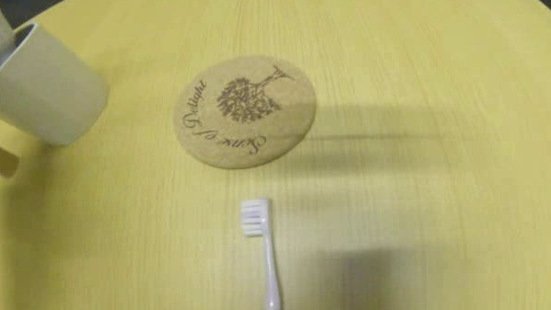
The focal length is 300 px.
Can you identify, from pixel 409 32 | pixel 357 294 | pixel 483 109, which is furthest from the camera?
pixel 409 32

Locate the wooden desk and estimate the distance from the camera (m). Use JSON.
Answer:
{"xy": [460, 152], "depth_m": 0.170}

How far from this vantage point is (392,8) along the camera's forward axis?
239 millimetres

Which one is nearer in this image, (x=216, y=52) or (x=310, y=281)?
(x=310, y=281)

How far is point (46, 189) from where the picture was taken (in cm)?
20.1

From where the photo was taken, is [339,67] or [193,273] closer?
[193,273]

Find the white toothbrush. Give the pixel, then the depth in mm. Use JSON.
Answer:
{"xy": [268, 281], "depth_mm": 147}

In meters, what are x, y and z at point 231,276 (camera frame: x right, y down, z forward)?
(-0.025, 0.078, 0.153)

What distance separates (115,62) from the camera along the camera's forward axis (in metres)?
0.25

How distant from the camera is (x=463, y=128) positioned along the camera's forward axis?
0.18m

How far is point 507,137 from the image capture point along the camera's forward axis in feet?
0.56

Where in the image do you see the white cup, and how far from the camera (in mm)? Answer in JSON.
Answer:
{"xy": [40, 90], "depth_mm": 161}

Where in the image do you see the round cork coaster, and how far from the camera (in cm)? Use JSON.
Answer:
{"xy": [243, 112], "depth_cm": 19.7}

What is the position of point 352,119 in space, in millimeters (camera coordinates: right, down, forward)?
(50, -28, 189)

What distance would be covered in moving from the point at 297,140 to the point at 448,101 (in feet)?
0.39

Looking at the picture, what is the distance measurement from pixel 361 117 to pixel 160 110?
0.474 ft

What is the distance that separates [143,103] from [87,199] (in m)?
0.10

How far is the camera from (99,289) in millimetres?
157

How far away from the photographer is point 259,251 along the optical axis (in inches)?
6.22

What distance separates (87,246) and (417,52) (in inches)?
11.96

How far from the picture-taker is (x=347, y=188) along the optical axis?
0.17m
